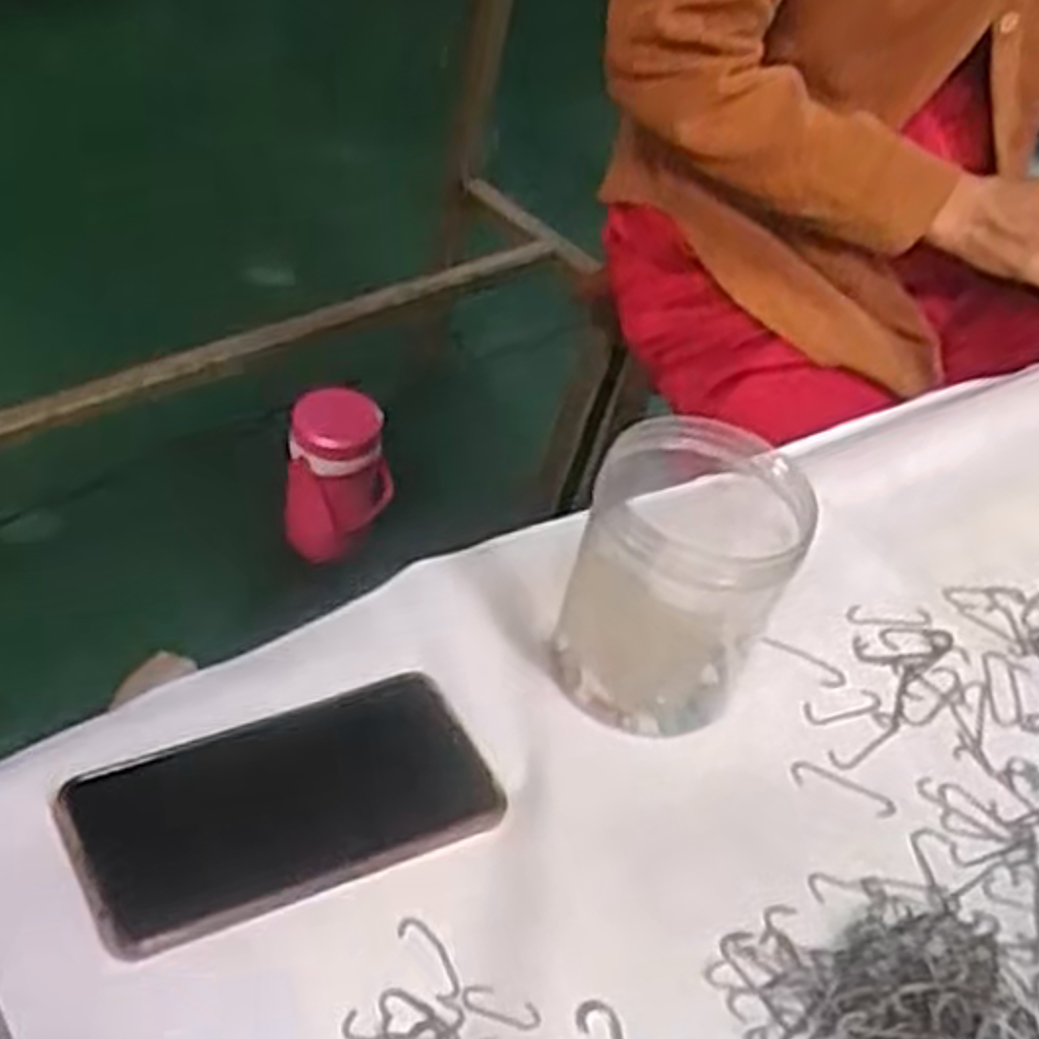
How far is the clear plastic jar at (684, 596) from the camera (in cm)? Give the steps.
Edge pixels: (739, 429), (596, 719)
Physical size ~ 14.4 cm
Size in the image = sqrt((739 - 596)**2 + (719 - 429)**2) = 323 px
Focal length ~ 1370 px
Distance = focal length * physical size / size in the image = 1370 * 14.4 / 323 = 61.1 cm
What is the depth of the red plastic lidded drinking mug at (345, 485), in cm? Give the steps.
Edge pixels: (333, 385), (333, 561)
Physical size ~ 21.7 cm
Size in the image = 561 - 385 = 176 px
Distance = focal length * physical size / size in the image = 1370 * 21.7 / 176 = 168.9 cm
